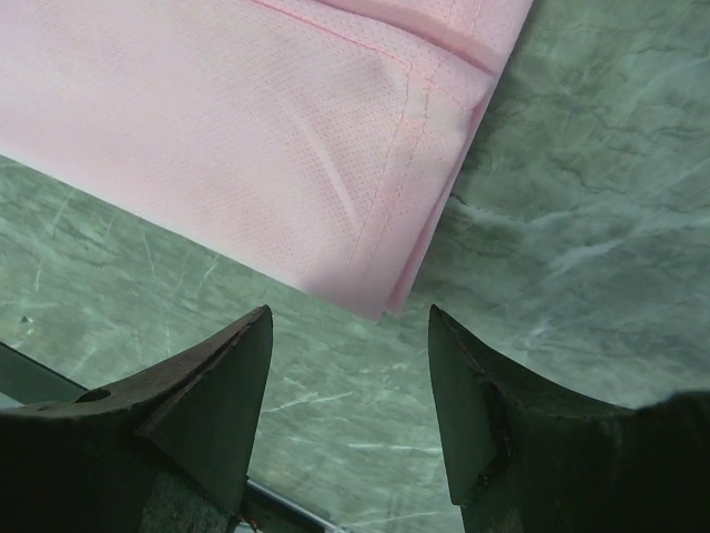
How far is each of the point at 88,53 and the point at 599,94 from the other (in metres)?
0.154

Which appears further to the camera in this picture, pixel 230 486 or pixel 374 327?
pixel 374 327

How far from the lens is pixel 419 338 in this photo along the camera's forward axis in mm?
178

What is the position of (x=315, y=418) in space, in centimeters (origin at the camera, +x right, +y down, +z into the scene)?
(-2.8, 8.9, 25.2)

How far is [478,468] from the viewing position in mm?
82

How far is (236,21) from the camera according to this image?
117mm

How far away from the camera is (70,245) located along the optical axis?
0.224 meters

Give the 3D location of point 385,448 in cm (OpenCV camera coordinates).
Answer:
(1.3, 10.4, 24.7)

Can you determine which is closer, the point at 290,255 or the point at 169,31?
the point at 169,31

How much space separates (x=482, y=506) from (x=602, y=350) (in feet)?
0.306

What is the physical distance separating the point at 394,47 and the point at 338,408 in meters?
0.186

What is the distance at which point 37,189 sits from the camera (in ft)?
0.666

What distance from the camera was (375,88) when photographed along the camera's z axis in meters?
0.113

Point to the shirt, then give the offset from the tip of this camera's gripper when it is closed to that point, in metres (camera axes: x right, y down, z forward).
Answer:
[223, 123], offset (-0.039, -0.063, -0.012)

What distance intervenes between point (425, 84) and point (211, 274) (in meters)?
0.134

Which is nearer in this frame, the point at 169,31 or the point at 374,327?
the point at 169,31

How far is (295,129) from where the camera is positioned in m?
0.129

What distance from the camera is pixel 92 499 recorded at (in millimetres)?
58
